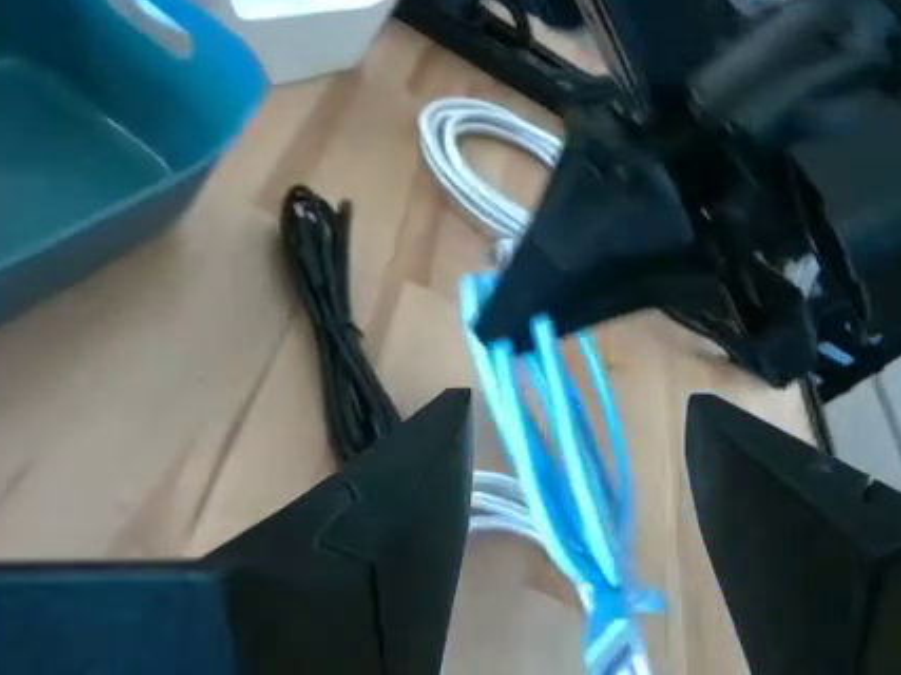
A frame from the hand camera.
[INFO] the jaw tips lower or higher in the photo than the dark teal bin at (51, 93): lower
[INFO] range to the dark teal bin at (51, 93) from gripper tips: 32.7 centimeters
